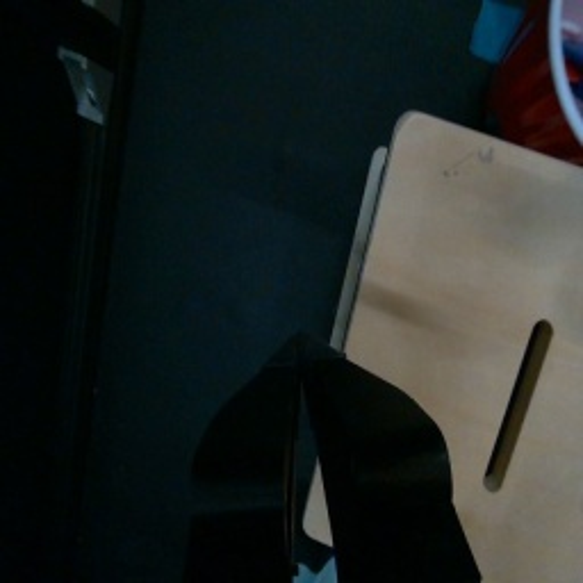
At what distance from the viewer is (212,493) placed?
7.0 cm

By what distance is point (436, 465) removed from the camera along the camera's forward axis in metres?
0.071

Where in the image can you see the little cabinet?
(467, 299)

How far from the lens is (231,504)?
7.0cm

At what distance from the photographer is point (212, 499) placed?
0.228ft

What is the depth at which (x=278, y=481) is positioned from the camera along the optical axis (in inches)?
2.75

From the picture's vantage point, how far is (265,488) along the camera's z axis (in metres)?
0.070

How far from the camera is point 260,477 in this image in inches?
2.77
